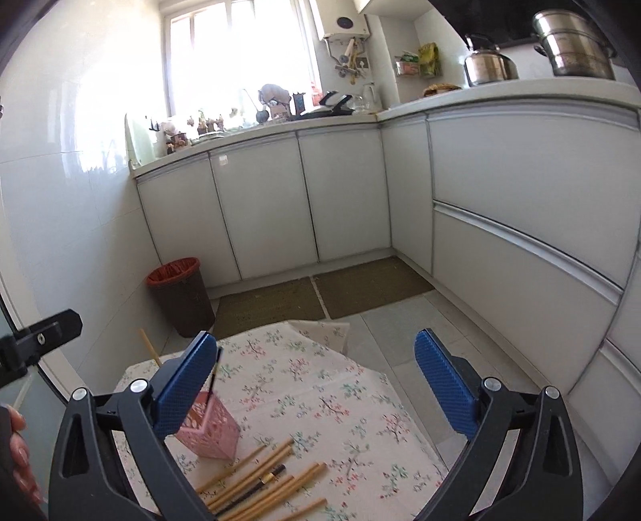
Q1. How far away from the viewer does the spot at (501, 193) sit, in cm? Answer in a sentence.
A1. From where the picture was taken, the spot at (501, 193) is about 48.3cm away.

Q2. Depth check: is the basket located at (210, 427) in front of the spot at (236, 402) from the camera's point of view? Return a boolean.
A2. True

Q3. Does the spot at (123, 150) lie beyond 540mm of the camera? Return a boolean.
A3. True

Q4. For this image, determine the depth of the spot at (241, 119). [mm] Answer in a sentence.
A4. Along the camera's viewing axis, the spot at (241, 119) is 1402mm out.

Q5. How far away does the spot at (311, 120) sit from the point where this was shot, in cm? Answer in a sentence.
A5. The camera is separated from the spot at (311, 120) by 95.0cm.

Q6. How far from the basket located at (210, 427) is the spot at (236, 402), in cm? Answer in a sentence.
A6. A straight line from the spot at (236, 402) to the basket located at (210, 427) would be 13.4cm long.

